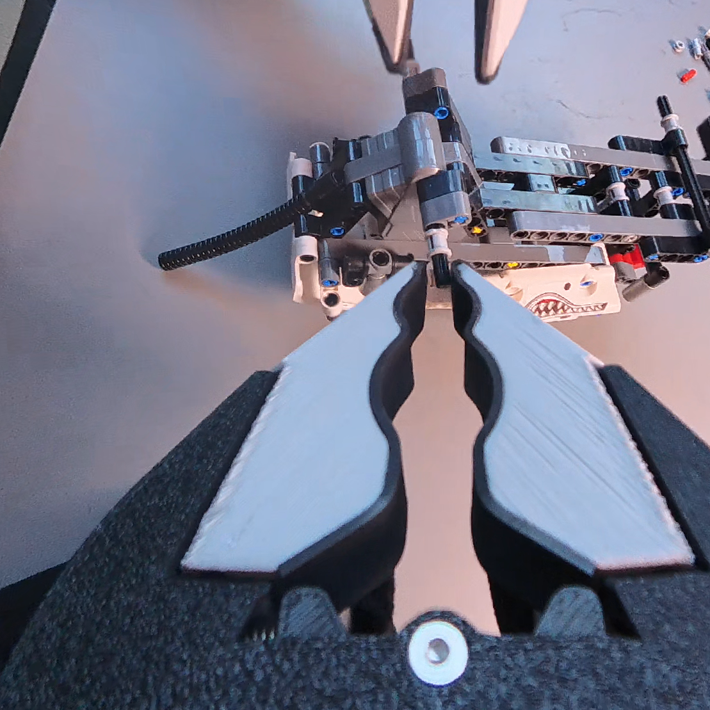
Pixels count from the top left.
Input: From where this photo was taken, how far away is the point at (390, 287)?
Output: 12.0 centimetres
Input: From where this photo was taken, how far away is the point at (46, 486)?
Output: 19.4 centimetres
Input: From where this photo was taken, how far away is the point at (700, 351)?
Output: 24.8 centimetres
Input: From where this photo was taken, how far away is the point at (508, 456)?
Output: 7.7 centimetres
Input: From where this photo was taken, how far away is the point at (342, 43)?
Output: 27.6 centimetres
